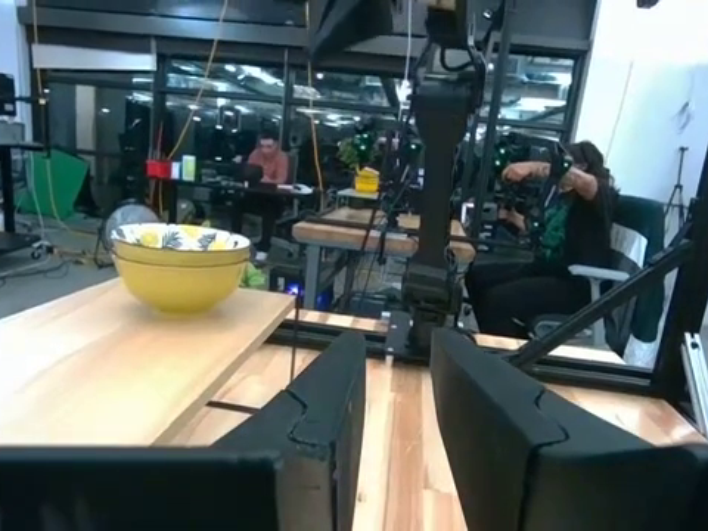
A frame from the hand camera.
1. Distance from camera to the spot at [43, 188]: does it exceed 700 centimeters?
no
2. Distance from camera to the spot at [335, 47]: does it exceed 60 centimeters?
no
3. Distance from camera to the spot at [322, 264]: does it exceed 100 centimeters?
yes
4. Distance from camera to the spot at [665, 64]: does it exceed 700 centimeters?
no
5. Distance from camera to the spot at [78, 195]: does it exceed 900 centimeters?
no
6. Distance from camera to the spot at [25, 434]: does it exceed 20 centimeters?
yes
